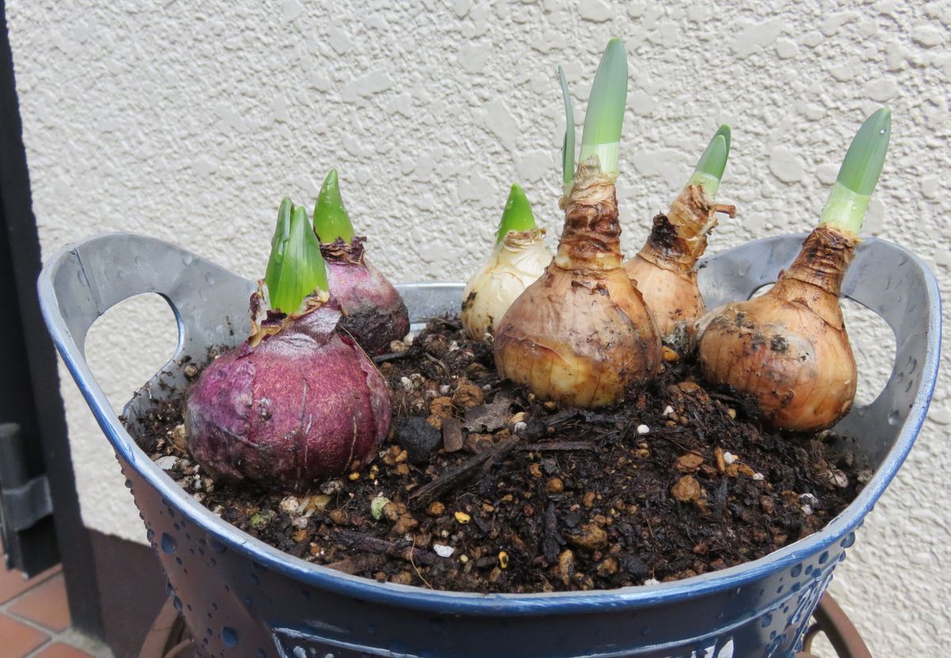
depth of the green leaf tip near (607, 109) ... 30.0 cm.
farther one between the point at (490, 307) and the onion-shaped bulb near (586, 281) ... The point at (490, 307).
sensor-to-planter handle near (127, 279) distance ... 31.8 cm.
